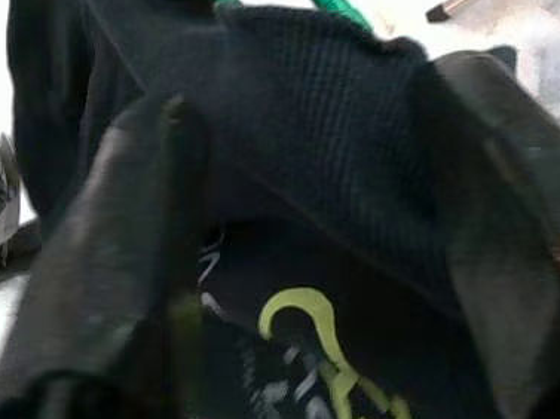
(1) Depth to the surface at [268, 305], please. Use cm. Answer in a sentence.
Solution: The surface at [268, 305] appears at a camera distance of 15.1 cm.
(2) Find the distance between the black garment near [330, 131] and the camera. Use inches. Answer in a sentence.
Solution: From where the picture was taken, the black garment near [330, 131] is about 3.6 in away.
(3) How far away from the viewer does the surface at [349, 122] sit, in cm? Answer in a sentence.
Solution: In this image, the depth of the surface at [349, 122] is roughly 9.1 cm.
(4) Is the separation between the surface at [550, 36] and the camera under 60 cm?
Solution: No.
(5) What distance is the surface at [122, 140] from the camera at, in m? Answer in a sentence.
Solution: From the viewpoint of this photo, the surface at [122, 140] is 0.074 m away.
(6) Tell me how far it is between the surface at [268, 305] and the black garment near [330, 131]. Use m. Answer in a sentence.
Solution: The black garment near [330, 131] lies at a distance from the surface at [268, 305] of about 0.070 m.
